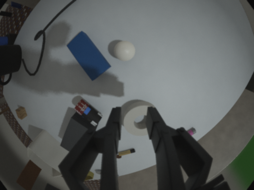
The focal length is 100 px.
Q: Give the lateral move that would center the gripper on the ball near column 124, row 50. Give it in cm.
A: Left: 1.2 cm
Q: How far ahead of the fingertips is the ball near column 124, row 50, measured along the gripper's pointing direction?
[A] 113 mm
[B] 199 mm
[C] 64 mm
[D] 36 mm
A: [D]
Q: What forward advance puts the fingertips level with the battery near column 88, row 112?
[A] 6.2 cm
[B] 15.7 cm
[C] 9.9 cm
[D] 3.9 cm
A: [D]
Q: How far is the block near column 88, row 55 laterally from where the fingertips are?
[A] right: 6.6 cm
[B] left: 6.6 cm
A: [B]
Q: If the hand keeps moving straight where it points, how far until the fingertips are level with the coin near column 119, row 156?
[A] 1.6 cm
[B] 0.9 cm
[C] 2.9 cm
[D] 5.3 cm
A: [D]
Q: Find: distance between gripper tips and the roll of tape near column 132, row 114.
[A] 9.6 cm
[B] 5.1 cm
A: [B]
